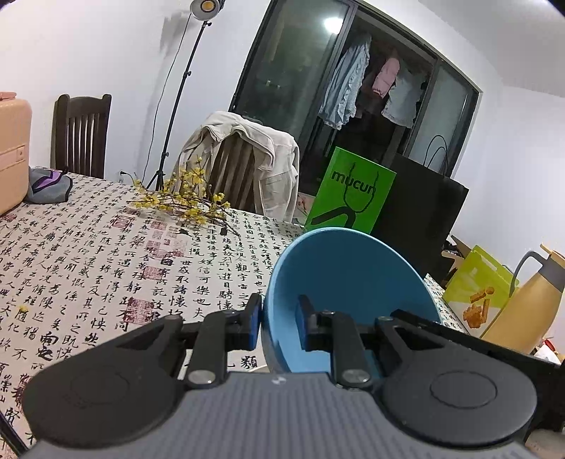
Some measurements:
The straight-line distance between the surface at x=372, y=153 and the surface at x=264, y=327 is 3.72 meters.
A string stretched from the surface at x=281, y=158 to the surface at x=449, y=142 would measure 2.22 meters.
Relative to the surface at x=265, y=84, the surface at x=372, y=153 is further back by 1.52 meters.
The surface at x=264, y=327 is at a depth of 0.12 meters.
